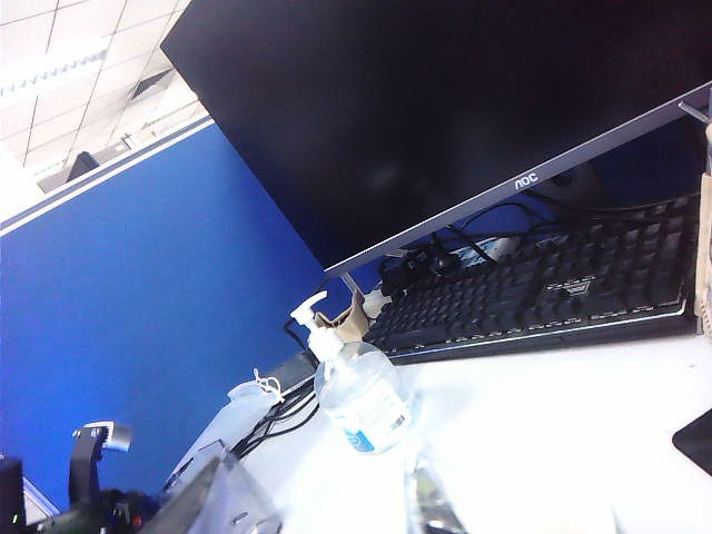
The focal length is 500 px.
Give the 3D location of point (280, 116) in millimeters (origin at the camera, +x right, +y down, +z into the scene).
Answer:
(-94, -172, 583)

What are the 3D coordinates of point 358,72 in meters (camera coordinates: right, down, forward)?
(-0.004, -0.194, 0.510)

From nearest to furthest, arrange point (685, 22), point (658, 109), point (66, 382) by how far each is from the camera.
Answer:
1. point (685, 22)
2. point (658, 109)
3. point (66, 382)

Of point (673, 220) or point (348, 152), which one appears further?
point (348, 152)

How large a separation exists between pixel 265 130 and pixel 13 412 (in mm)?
463

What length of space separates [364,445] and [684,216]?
14.09 inches

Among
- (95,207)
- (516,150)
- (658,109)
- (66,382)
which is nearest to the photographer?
(658,109)

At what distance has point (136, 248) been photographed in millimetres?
768

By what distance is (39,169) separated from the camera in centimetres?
443.6

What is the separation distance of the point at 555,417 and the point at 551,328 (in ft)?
0.282

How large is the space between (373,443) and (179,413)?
0.384 meters

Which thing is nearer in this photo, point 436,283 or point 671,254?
point 671,254

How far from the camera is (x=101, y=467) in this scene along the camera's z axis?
2.206 ft

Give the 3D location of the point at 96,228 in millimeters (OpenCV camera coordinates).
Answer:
(-385, -53, 736)

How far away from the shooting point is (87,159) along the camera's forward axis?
0.974 meters

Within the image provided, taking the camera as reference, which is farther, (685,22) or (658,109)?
(658,109)

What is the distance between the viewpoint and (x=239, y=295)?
2.843ft

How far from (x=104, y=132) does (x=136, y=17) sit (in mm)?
1602

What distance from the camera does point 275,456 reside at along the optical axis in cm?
65.7

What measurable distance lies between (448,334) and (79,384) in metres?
0.493

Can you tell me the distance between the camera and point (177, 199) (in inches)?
32.68

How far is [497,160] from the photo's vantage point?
1.633 ft

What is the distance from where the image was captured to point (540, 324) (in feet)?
1.554
